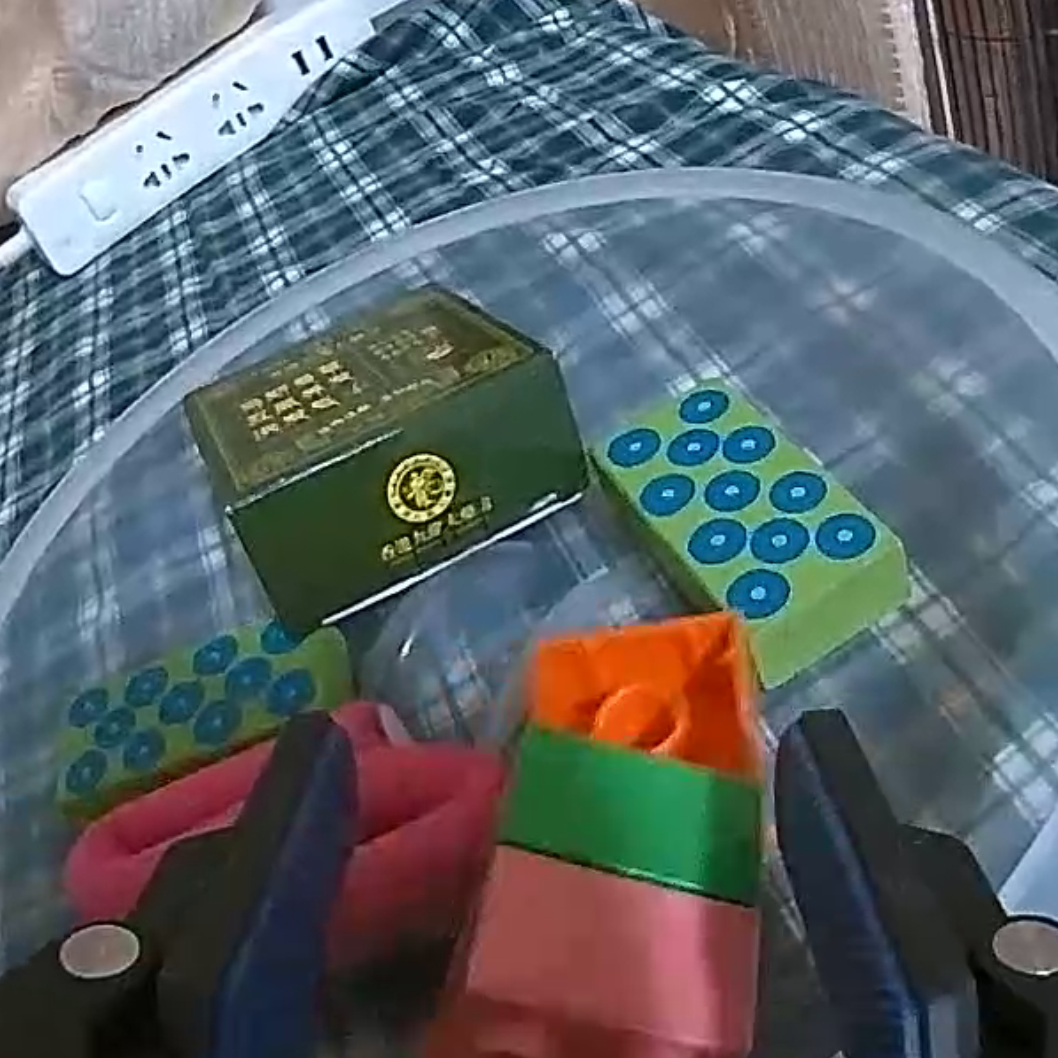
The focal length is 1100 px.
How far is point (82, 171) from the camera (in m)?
0.421
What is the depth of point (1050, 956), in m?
0.073
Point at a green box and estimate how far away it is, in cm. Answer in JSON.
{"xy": [394, 443], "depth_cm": 18.8}
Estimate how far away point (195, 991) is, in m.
0.072
